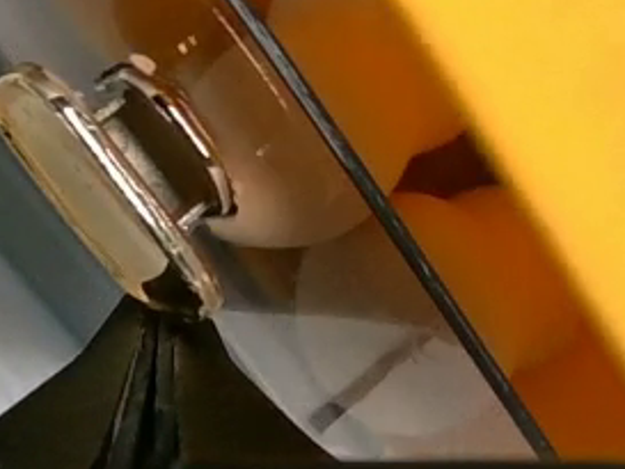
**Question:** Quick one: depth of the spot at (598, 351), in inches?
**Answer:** 4.2 in.

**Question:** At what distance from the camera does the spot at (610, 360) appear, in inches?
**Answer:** 4.2 in.

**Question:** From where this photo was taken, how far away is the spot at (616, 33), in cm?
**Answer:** 10.6 cm.

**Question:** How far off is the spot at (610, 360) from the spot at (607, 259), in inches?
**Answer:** 0.5 in.

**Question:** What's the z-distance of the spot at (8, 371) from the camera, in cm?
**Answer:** 29.2 cm.

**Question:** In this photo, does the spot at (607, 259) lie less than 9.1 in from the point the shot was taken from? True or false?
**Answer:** True.

